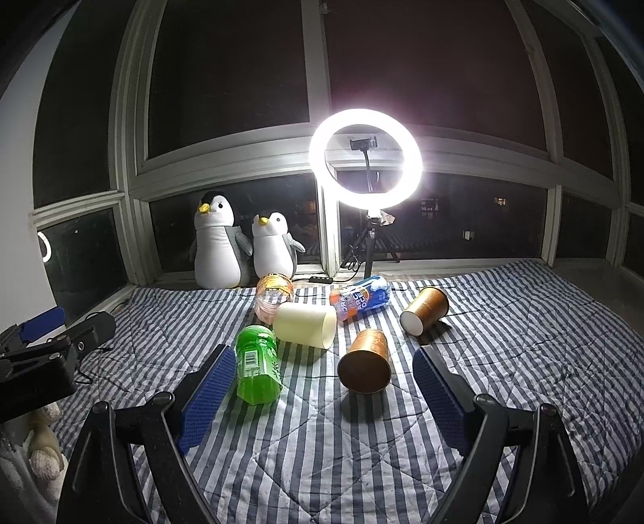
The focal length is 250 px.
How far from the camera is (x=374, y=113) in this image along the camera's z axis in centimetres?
41.9

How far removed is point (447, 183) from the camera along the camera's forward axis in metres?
0.686

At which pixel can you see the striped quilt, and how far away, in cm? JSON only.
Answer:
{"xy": [322, 452], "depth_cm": 23.8}

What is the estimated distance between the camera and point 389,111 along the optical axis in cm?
60.0

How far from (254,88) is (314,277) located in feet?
2.079

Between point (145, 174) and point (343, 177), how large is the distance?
691mm

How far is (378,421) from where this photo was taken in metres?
0.273

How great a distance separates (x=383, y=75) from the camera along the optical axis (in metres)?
0.551

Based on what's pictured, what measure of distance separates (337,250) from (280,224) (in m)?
0.194

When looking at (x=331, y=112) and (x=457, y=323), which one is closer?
(x=457, y=323)

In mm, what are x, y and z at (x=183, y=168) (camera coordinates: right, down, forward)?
(-448, -356, 650)

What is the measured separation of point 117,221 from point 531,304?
1.328m

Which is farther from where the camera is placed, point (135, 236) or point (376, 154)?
point (135, 236)

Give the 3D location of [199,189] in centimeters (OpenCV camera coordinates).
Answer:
(-41.7, -30.4, 72.2)

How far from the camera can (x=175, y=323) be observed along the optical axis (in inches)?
20.57

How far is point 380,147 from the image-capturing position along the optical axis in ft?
1.952

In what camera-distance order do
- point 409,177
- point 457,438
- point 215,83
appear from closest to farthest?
1. point 457,438
2. point 409,177
3. point 215,83

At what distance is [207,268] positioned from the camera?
0.671m
